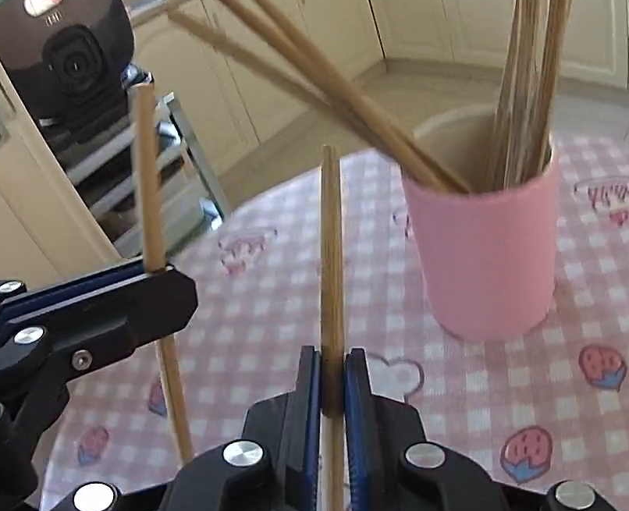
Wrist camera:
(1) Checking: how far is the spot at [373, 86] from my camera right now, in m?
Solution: ~2.185m
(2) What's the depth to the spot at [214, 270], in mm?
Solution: ~391mm
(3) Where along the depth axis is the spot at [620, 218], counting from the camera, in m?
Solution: ~0.294m
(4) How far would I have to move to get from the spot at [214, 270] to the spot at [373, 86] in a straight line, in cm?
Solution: ~200.2cm
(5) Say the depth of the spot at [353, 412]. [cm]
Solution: ~9.4cm
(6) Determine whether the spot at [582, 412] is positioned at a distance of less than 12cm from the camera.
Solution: Nope
